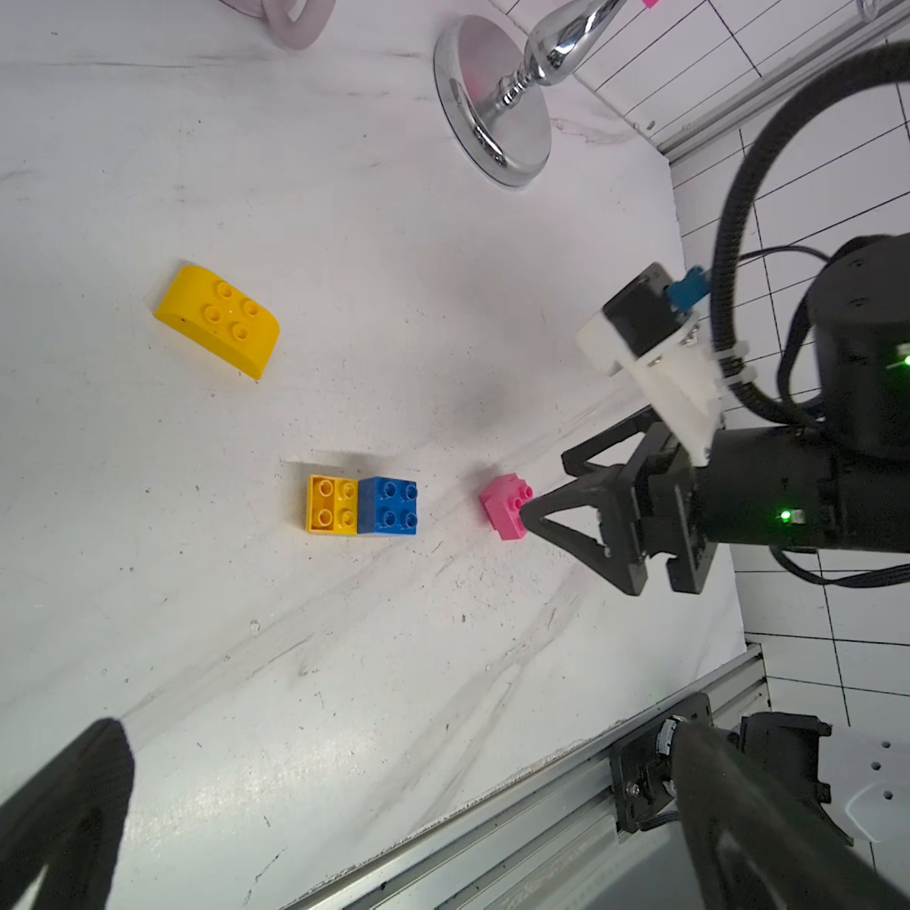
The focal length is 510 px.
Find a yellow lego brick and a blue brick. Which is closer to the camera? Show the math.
Yellow lego brick: pixel (207, 311), depth ≈ 27.4 cm
Blue brick: pixel (384, 497), depth ≈ 30.5 cm
Compare the depths: 27.4 < 30.5
Closer to the camera: yellow lego brick
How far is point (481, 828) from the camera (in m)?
0.36
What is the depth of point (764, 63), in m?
0.67
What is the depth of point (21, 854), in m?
0.07
